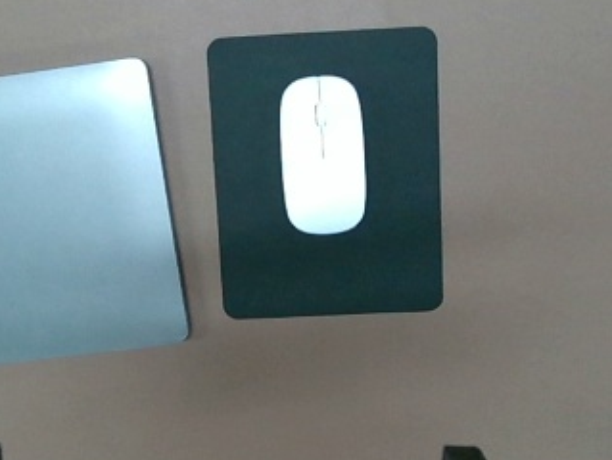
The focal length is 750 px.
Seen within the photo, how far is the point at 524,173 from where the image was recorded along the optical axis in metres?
0.541

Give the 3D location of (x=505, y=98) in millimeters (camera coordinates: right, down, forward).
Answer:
(141, -94, 530)

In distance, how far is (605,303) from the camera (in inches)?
22.13

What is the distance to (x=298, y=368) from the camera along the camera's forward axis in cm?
56.8

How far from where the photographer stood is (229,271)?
55.1 centimetres

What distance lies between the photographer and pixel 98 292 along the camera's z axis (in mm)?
540

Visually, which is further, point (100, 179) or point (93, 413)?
point (93, 413)

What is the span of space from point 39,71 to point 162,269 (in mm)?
165

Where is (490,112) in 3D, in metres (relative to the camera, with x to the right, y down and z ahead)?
(0.131, -0.085, 0.532)

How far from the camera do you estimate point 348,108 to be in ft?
1.724

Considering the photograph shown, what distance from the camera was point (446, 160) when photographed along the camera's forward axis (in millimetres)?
538

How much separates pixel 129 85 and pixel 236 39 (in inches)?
3.24

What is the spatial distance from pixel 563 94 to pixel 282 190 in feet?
0.691

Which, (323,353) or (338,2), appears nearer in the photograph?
(338,2)

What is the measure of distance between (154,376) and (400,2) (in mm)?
329

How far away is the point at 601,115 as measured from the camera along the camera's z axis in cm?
53.4

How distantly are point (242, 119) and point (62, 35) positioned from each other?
142 mm

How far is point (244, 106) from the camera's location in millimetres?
526

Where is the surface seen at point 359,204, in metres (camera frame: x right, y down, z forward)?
(0.038, -0.019, 0.541)

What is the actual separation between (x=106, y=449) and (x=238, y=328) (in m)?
0.143

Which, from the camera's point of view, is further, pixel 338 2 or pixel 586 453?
pixel 586 453
